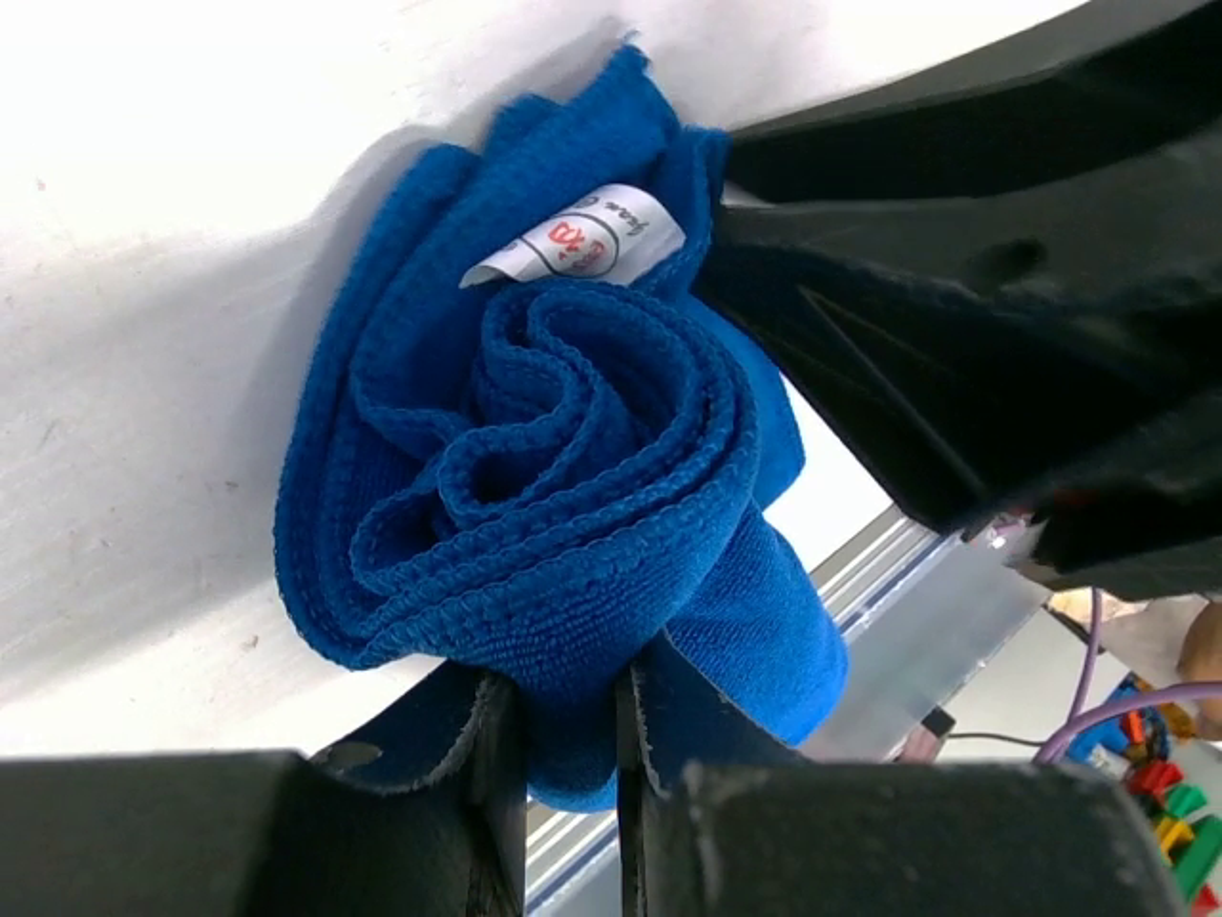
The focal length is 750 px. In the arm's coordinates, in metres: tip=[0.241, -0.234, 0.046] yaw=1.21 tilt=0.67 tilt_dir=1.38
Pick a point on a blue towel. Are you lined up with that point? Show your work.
Blue towel: pixel (531, 469)
Where the gripper would land if it went straight down: (490, 489)
Gap right in the image ≈ -0.014 m (measured in the arm's xy plane; from this camera angle, the point appears right of the landing spot)
Gap up in the image ≈ 0.046 m
Image right, in the arm's axes = (cos(yaw), sin(yaw)) = (cos(1.21), sin(1.21)) = (0.353, 0.936)
Image up, in the arm's axes = (-sin(yaw), cos(yaw)) = (-0.936, 0.353)
Move = gap right × image right + gap up × image up = -0.014 × (0.353, 0.936) + 0.046 × (-0.936, 0.353) = (-0.048, 0.003) m
Target = tip + move = (0.241, -0.234) + (-0.048, 0.003) = (0.193, -0.231) m
Distance to move = √((-0.048)² + 0.003²) = 0.048 m
Lined up (within 0.02 m)? 0.048 ≥ 0.02, so no
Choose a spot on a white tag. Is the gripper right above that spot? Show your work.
White tag: pixel (617, 230)
Where the gripper would land if it went straight down: (490, 489)
Gap right in the image ≈ 0.018 m
Gap up in the image ≈ 0.065 m
Image right, in the arm's axes = (cos(yaw), sin(yaw)) = (cos(1.21), sin(1.21)) = (0.353, 0.936)
Image up, in the arm's axes = (-sin(yaw), cos(yaw)) = (-0.936, 0.353)
Move = gap right × image right + gap up × image up = 0.018 × (0.353, 0.936) + 0.065 × (-0.936, 0.353) = (-0.054, 0.040) m
Target = tip + move = (0.241, -0.234) + (-0.054, 0.040) = (0.187, -0.194) m
Distance to move = √((-0.054)² + 0.040²) = 0.067 m
Lined up (within 0.02 m)? 0.067 ≥ 0.02, so no
